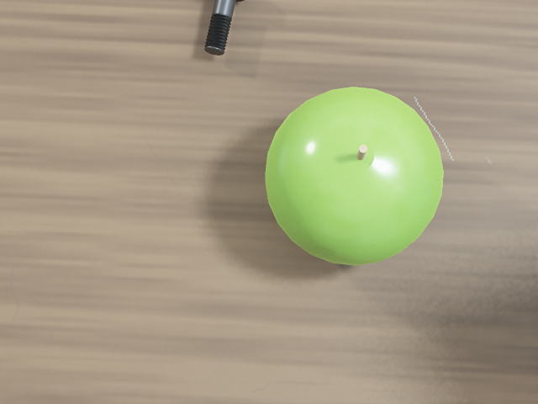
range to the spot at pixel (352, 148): 13.7 inches
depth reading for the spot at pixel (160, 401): 15.2 inches
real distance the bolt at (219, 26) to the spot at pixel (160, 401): 5.5 inches
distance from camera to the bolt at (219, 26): 15.9 inches
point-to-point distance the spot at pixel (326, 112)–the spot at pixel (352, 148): 0.7 inches
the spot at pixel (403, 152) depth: 13.8 inches
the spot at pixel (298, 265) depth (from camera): 15.6 inches
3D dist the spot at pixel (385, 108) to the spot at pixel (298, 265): 2.9 inches
